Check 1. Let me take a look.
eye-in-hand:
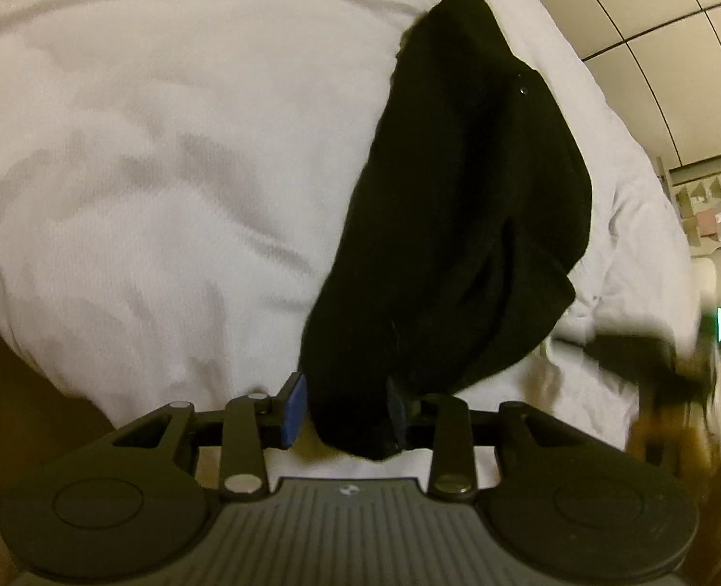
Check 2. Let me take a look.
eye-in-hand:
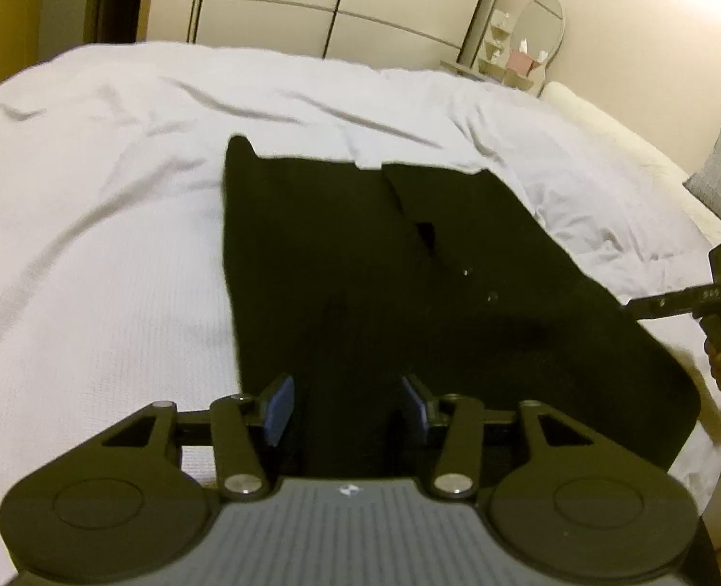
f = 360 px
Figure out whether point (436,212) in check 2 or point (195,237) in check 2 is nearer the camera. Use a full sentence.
Between point (195,237) in check 2 and point (436,212) in check 2, the one more in the foreground is point (195,237) in check 2.
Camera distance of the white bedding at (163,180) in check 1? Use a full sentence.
The photo places the white bedding at (163,180) in check 1 at a depth of 15 cm.
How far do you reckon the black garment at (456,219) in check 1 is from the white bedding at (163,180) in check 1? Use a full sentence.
The white bedding at (163,180) in check 1 lies at a distance from the black garment at (456,219) in check 1 of about 21 cm.
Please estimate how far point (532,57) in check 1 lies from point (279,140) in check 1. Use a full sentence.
A string stretched from point (532,57) in check 1 to point (279,140) in check 1 would measure 61 cm.
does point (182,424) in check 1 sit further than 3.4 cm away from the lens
Yes
